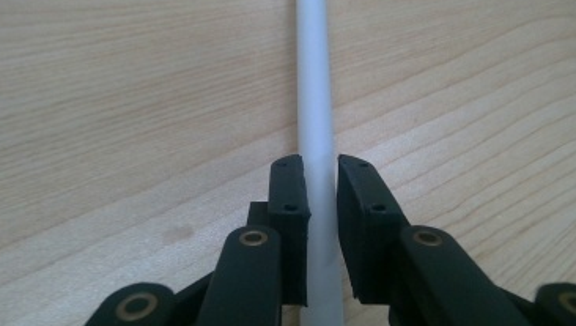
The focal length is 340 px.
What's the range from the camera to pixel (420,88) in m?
Roughly 0.148 meters.
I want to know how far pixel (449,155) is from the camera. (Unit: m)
0.138 meters.
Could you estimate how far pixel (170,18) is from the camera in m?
Estimated at 0.143 meters.
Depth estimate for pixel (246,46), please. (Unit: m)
0.143 meters, roughly.
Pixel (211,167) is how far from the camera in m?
0.121 meters, roughly.
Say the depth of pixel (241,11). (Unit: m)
About 0.149 meters.
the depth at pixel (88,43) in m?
Maybe 0.133 meters.
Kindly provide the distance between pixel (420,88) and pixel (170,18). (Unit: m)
About 0.111 meters apart.
